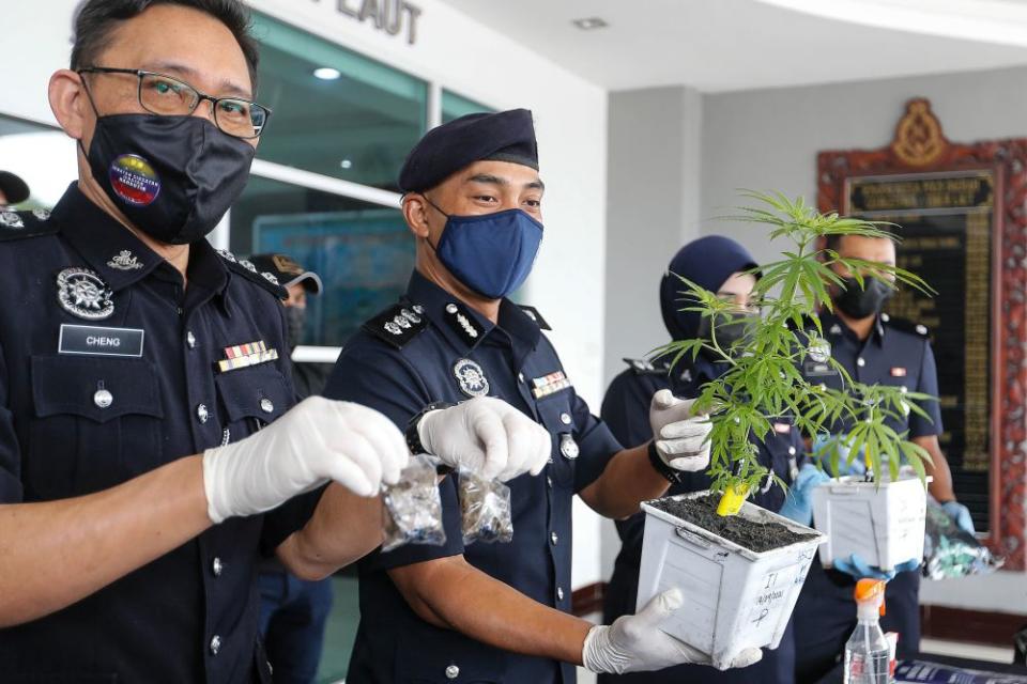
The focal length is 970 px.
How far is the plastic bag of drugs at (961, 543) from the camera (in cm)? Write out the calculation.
Opposite edges: (928, 498), (1000, 566)
Actual size ≈ 23.5 cm
Size in the image = √((1000 - 928)² + (566 - 498)²) = 99 px
Depth = focal length × actual size / size in the image = 970 × 23.5 / 99 = 230.3 cm
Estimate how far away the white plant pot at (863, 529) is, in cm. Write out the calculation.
Opposite edges: (814, 522), (925, 522)
Actual size ≈ 20.7 cm
Size in the image = 925 - 814 = 111 px
Depth = focal length × actual size / size in the image = 970 × 20.7 / 111 = 180.9 cm
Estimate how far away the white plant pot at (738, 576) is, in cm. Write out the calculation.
Opposite edges: (642, 506), (808, 573)
Actual size ≈ 23.1 cm
Size in the image = √((808 - 642)² + (573 - 506)²) = 179 px
Depth = focal length × actual size / size in the image = 970 × 23.1 / 179 = 125.2 cm
